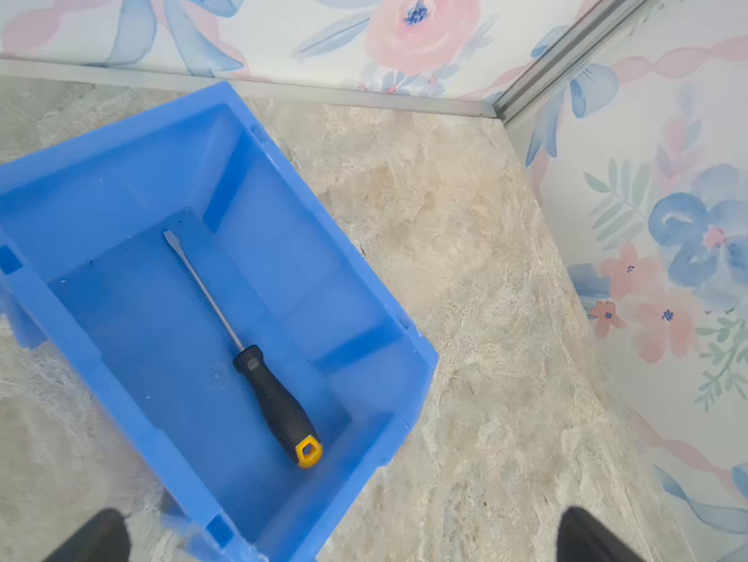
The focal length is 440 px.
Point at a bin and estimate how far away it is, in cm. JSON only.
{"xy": [103, 310], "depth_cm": 27.3}
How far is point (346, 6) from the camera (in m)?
0.405
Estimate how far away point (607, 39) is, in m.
0.557
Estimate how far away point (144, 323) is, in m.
0.284
